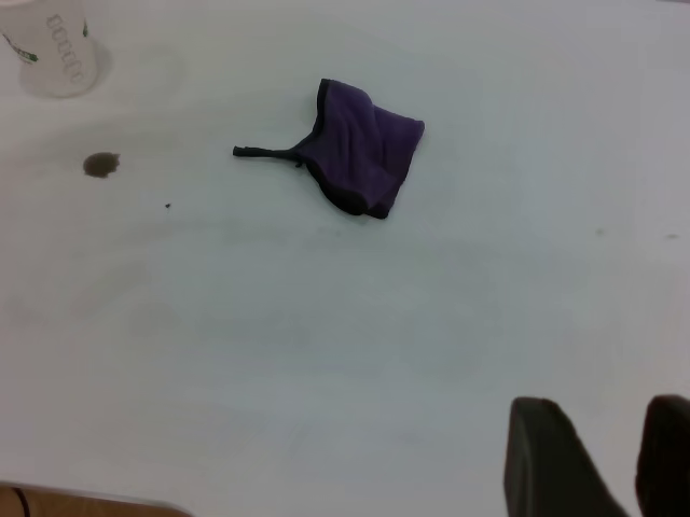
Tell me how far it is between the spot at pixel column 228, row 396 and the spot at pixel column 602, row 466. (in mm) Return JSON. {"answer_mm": 274}
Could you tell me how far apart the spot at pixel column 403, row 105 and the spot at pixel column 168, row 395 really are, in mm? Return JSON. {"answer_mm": 359}
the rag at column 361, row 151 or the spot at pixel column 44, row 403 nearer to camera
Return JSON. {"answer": "spot at pixel column 44, row 403"}
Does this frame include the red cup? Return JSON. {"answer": false}
